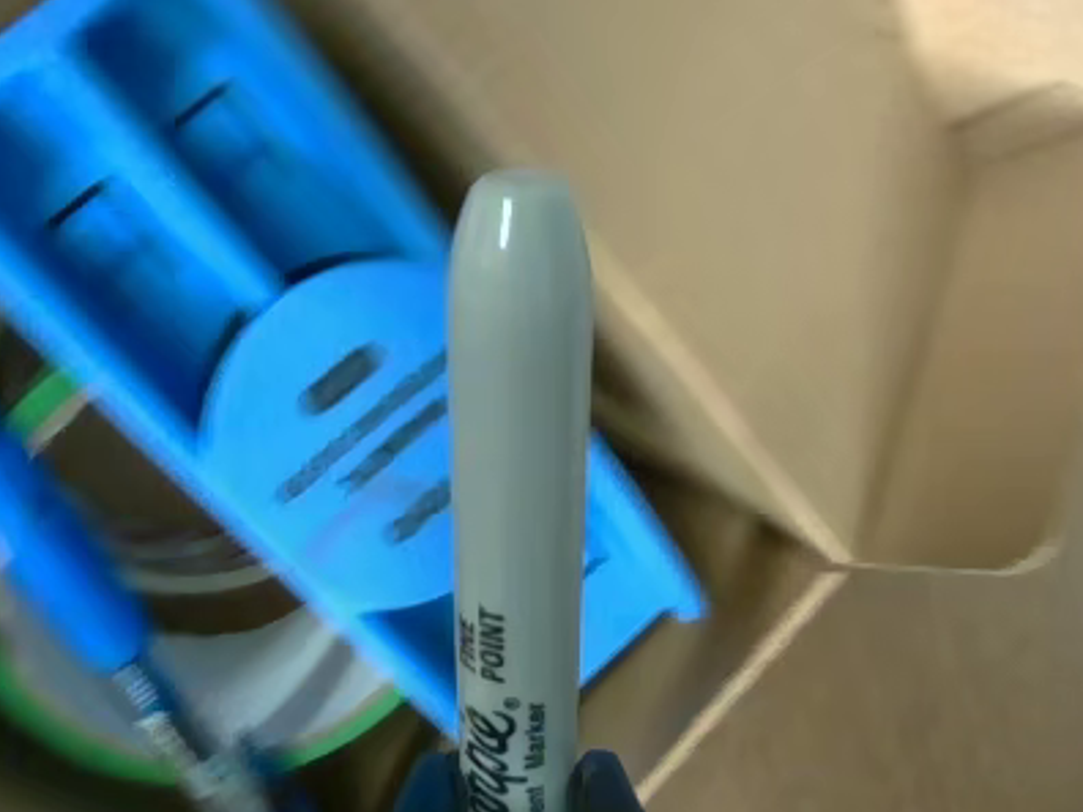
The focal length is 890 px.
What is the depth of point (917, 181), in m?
0.218
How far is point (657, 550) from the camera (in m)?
0.162
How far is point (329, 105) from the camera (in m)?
0.122
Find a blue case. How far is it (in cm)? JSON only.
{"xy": [138, 168], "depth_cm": 11.7}
